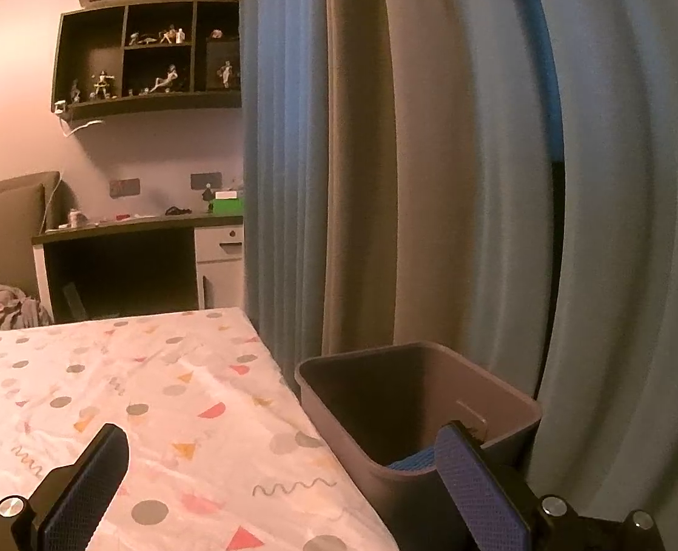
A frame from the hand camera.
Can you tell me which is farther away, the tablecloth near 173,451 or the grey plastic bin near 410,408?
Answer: the grey plastic bin
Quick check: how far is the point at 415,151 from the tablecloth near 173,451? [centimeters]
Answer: 48.0 cm
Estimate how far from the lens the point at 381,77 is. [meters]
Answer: 0.554 m
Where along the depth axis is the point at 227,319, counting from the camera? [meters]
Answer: 0.716 m
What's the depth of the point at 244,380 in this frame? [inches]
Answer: 18.6 in
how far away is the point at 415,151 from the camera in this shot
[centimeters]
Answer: 50.5 cm
